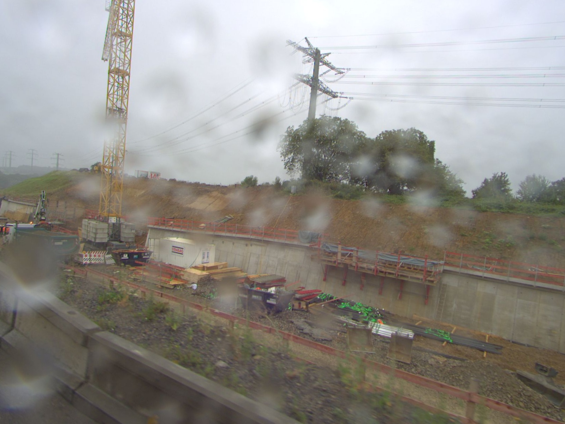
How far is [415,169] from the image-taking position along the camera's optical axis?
52.5 m

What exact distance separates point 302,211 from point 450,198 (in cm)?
1816

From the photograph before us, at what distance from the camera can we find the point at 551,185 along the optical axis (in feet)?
181

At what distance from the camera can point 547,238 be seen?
31.0m

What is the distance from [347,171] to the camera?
68134mm

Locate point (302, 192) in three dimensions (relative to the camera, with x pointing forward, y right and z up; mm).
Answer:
(51027, 2948, 2702)

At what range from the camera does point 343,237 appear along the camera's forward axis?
37.7 metres

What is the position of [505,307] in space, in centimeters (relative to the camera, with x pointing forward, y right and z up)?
(2591, 1647, -678)

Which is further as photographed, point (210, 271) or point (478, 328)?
point (210, 271)

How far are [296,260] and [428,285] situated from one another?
1295 centimetres

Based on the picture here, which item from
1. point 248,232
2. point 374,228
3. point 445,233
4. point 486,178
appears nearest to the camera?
point 445,233

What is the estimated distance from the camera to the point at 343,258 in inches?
1283

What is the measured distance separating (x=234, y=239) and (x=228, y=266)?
320 centimetres

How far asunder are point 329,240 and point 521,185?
47.5 meters

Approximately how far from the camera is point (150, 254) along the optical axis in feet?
116

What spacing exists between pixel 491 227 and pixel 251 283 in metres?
24.8

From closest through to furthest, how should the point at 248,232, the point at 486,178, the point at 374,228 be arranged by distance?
the point at 374,228 < the point at 248,232 < the point at 486,178

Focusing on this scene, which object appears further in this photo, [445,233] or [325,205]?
[325,205]

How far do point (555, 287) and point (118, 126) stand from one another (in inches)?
1659

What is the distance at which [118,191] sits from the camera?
38.3m

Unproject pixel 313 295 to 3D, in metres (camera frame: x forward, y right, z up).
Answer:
(28.69, 2.58, -6.63)

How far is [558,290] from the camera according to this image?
24.6 metres

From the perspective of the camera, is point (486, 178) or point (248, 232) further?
point (486, 178)
